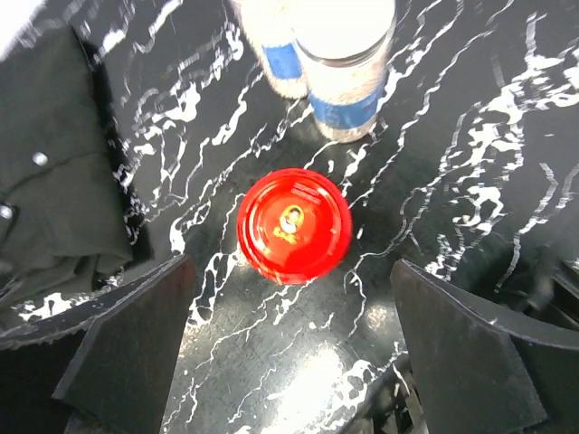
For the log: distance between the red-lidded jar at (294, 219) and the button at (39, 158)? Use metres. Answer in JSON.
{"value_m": 0.306}
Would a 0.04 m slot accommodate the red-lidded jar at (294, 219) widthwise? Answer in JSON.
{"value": false}
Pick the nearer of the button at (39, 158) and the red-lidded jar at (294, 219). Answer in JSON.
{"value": "red-lidded jar"}
